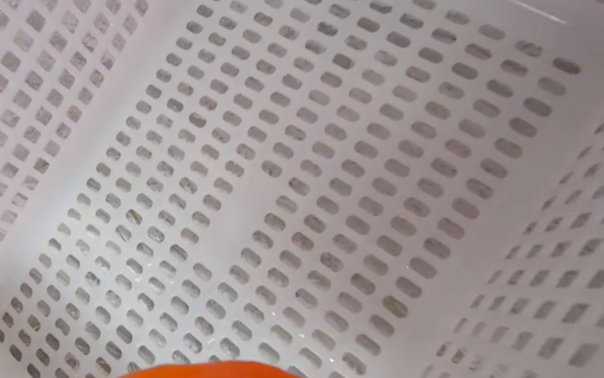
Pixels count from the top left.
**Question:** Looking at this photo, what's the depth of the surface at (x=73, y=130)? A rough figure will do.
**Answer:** about 256 mm

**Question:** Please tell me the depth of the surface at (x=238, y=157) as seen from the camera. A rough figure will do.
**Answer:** about 252 mm

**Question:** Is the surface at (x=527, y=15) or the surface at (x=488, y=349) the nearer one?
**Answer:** the surface at (x=488, y=349)

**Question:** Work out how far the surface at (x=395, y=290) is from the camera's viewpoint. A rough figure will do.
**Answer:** about 227 mm

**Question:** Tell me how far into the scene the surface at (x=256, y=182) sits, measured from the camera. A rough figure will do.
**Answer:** about 246 mm

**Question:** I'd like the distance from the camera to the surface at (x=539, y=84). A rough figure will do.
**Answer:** about 246 mm

